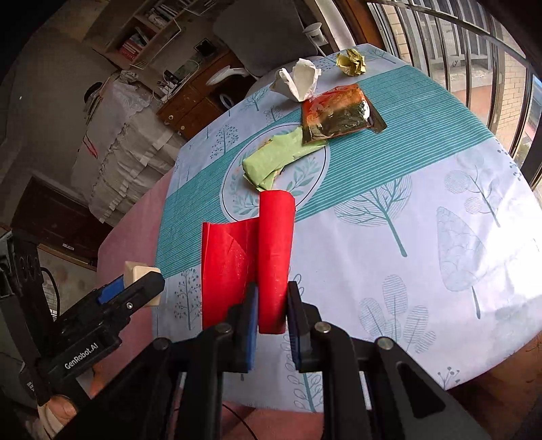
farther from viewpoint the beige carton at (137,270) vs the red curled paper box at (274,250)	the beige carton
the spot at (183,133) depth estimate	134.1 cm
the spot at (350,109) range from camera	23.8 cm
farthest of the spot at (272,153) and the spot at (381,280)	the spot at (272,153)
the spot at (318,214) camera distance	24.1 cm
the spot at (354,99) distance to camera	23.6 cm
the spot at (241,342) camera depth	7.4 cm
